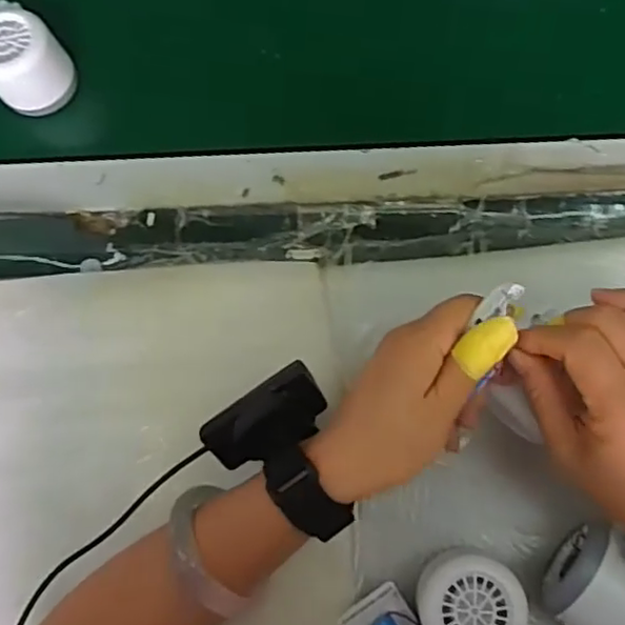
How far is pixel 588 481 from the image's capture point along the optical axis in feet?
1.054

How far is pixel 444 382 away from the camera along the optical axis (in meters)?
0.321

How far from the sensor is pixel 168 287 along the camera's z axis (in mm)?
465

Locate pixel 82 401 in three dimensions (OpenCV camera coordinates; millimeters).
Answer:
(-153, 60, 453)

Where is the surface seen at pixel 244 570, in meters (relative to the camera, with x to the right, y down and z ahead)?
(-0.034, 0.131, 0.334)

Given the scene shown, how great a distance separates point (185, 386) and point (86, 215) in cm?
14.6

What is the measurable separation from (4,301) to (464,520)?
339 millimetres

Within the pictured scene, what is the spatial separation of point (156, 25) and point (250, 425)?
2.056 ft

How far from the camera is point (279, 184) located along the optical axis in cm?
48.0

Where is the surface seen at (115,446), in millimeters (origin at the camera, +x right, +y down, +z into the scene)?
(-130, 89, 446)

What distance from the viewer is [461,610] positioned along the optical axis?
34.7 centimetres

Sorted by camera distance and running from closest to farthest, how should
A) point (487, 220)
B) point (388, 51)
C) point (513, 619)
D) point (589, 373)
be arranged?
point (589, 373), point (513, 619), point (487, 220), point (388, 51)

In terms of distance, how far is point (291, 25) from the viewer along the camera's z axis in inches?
32.34

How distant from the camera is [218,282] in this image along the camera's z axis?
0.464 m

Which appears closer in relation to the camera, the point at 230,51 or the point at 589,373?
the point at 589,373

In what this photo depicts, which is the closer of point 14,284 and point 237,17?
point 14,284

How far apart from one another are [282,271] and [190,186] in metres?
0.097

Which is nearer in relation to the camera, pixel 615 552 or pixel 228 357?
pixel 615 552

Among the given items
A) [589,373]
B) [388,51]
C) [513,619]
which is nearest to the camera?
[589,373]

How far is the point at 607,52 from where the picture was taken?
2.204ft

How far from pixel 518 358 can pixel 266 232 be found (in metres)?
0.212

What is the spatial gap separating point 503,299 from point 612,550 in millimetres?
152

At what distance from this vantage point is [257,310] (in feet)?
1.502
